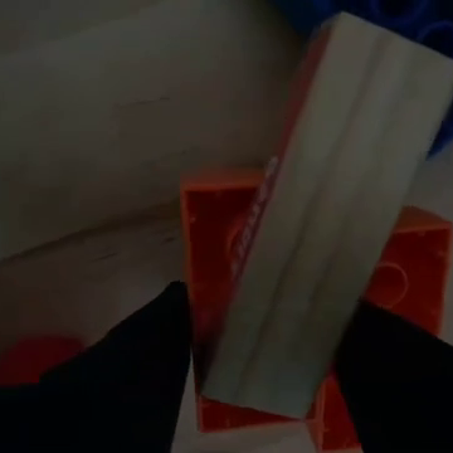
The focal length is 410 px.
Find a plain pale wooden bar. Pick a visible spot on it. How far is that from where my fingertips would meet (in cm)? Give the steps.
Where the fingertips would meet: at (263, 298), depth ≈ 10.9 cm
Plain pale wooden bar: at (334, 215), depth ≈ 7.5 cm
Forward = object depth − fingertip depth = 7.5 − 10.9 = -3.4 cm
Right of the fingertips ≈ 1.0 cm
Down from the fingertips ≈ -2.1 cm
Distance = √(forward² + right² + down²) = √((-3.4)² + 1.0² + (-2.1)²) = 4.1 cm
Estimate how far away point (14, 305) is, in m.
0.119
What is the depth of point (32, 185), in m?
0.109
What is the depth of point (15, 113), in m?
0.103
